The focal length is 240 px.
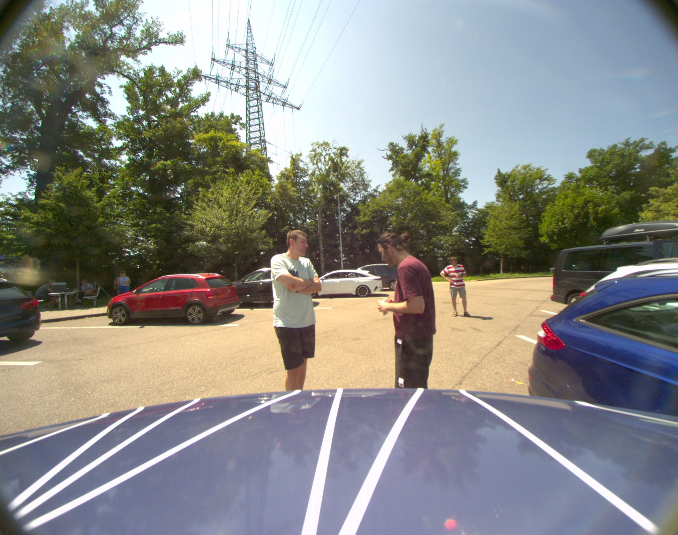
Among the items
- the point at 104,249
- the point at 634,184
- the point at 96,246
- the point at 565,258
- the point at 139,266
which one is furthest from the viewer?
the point at 634,184

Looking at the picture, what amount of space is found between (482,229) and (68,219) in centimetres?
4075

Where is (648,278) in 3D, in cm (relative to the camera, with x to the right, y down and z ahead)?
(420, 12, 325)

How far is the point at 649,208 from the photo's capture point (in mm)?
15028

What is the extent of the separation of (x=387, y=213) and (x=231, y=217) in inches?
735

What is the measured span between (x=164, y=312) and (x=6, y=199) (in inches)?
925

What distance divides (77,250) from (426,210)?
92.6 feet

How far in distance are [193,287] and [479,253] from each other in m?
36.7

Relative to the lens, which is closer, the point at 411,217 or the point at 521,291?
the point at 521,291

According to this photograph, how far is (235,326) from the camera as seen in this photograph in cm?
718

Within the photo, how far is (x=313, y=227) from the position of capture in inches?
1092

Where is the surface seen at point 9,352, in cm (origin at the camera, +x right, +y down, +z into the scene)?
(-748, 186, 538)

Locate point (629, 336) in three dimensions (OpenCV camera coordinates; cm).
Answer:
(165, 38, 136)

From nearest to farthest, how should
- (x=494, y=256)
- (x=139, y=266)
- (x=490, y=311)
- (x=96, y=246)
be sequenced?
(x=490, y=311) → (x=96, y=246) → (x=139, y=266) → (x=494, y=256)

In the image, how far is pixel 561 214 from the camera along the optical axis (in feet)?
82.7

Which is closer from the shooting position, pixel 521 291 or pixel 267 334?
pixel 267 334

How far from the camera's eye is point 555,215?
2609cm

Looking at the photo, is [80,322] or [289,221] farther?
[289,221]

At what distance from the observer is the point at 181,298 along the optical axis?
686cm

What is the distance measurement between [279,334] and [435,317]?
1.38 metres

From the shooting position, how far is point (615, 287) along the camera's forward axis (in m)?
3.54

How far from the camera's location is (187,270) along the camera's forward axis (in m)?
20.3

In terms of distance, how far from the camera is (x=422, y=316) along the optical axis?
1703 millimetres
